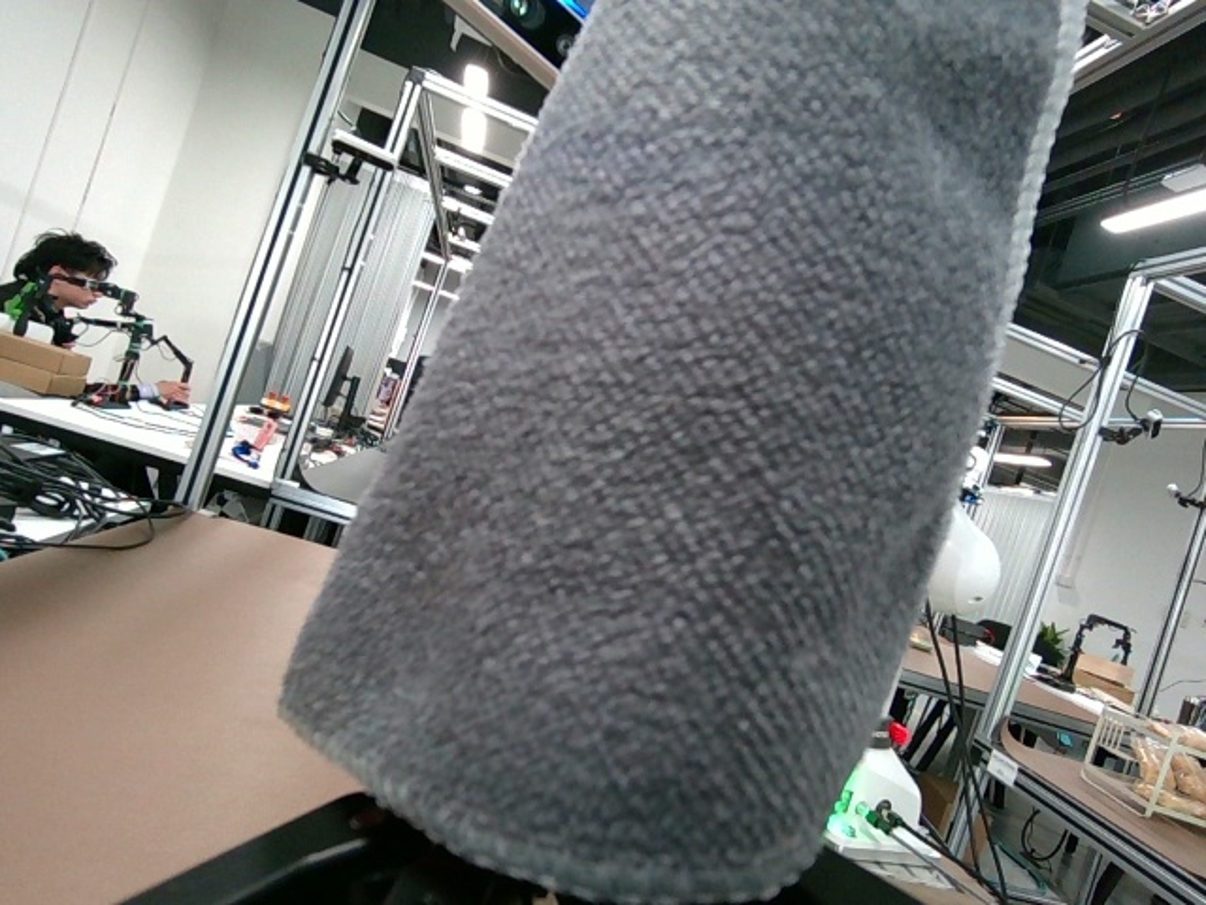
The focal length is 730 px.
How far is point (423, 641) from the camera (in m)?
0.076
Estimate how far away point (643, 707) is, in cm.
7.0
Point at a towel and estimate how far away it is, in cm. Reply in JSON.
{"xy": [600, 645], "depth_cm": 7.0}
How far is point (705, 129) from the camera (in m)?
0.072
